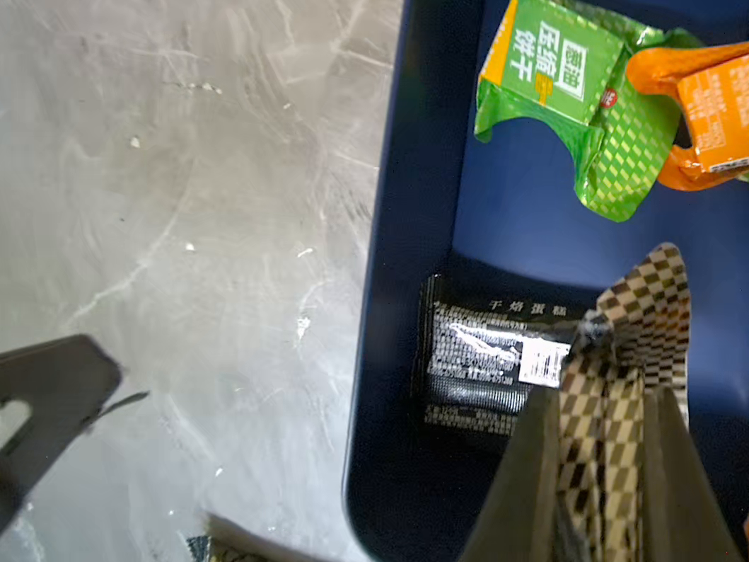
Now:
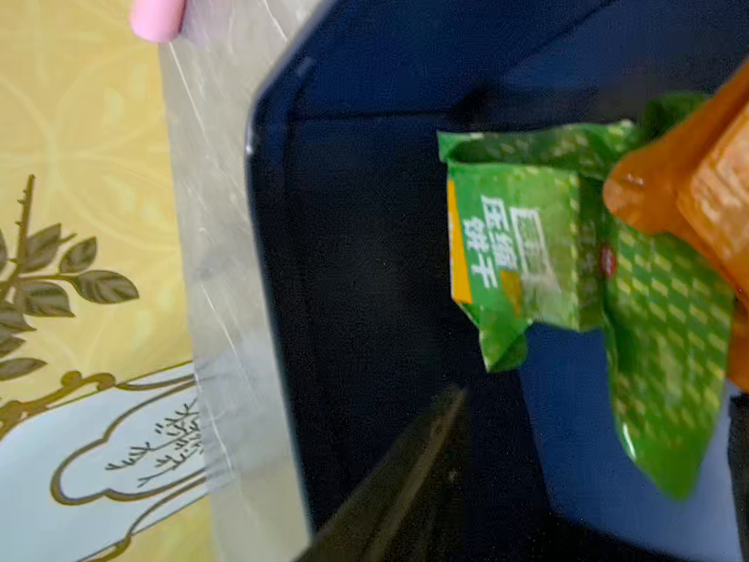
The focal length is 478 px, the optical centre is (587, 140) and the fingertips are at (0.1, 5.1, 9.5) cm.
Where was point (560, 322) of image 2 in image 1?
[572, 119]
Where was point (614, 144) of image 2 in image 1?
[643, 37]
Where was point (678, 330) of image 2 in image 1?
[640, 146]
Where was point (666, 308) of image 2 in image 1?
[637, 134]
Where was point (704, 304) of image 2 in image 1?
[658, 138]
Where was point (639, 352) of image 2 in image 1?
[611, 150]
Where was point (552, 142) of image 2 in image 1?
[598, 14]
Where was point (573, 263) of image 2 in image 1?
[600, 89]
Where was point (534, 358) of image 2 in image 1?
[495, 141]
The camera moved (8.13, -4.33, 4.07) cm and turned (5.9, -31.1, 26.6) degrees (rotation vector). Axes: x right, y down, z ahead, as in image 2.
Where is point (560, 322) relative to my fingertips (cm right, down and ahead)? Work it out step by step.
Same point in image 1: (572, 119)
Lens distortion: small
Corrected for the turn = (572, 119) rotated by (-5.9, 31.1, -26.6) degrees = (847, 112)
Parallax in x = 847 - 560 = 287 px
Pixels from centre = 847 - 587 = 260 px
Depth = (focal length * move right - pixels from centre * move ahead) / parallax = (478 * 8.13 - 260 * 4.07) / 287 = (3886.14 - 1058.2) / 287 = 2827.94 / 287 = 9.9 cm
Right of the camera: about -0.6 cm
Down from the camera: about 3.5 cm
Offset = (right, down, depth) - fingertips = (-0.6, 3.5, 9.9) - (0.1, 5.1, 9.5) = (-0.7, -1.6, 0.4) cm
Between the fingers? maybe
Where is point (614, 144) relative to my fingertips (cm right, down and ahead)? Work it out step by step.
Same point in image 1: (643, 37)
Lens distortion: small
Corrected for the turn = (643, 37) rotated by (-5.9, 31.1, -26.6) degrees = (883, -14)
Parallax in x = 883 - 614 = 269 px
Pixels from centre = 883 - 587 = 296 px
Depth = (focal length * move right - pixels from centre * move ahead) / parallax = (478 * 8.13 - 296 * 4.07) / 269 = (3886.14 - 1204.72) / 269 = 2681.42 / 269 = 10.0 cm
Right of the camera = (x - centre x) * depth / focal length = (614 - 587) * 10.0 / 478 = 0.6 cm
Down from the camera = (y - centre y) * depth / focal length = (144 - 140) * 10.0 / 478 = 0.1 cm
Offset = (right, down, depth) - fingertips = (0.6, 0.1, 10.0) - (0.1, 5.1, 9.5) = (0.5, -5.0, 0.5) cm
Between the fingers? no
